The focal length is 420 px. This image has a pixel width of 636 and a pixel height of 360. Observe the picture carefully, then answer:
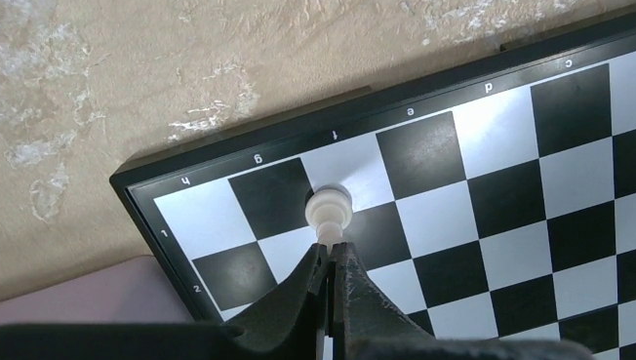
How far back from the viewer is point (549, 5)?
0.159 meters

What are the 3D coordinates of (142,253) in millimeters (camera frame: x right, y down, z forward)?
(-84, 36, 212)

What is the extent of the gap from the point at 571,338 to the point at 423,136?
0.473 feet

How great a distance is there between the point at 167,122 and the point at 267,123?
46 millimetres

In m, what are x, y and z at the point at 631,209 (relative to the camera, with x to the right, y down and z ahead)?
(0.143, 0.013, 0.177)

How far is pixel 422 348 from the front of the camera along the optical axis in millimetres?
31

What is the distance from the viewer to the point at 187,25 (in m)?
0.168

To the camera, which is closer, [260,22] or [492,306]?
[260,22]

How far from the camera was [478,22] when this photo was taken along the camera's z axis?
16.3 centimetres

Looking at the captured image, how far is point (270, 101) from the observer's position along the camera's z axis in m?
0.179

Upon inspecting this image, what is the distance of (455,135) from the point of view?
16.5cm

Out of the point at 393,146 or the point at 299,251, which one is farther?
the point at 299,251

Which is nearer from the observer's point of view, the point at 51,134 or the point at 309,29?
the point at 309,29

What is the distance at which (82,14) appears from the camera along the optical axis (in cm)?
16.7

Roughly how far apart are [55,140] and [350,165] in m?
0.127

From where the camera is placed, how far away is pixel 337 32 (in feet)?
0.546

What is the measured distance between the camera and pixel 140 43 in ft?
0.561

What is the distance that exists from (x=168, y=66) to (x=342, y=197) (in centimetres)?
8.8

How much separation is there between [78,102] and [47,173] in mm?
38

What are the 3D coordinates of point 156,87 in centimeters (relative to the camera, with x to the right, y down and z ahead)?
(-6.5, -3.8, 17.8)

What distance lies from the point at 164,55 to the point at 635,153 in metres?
0.200
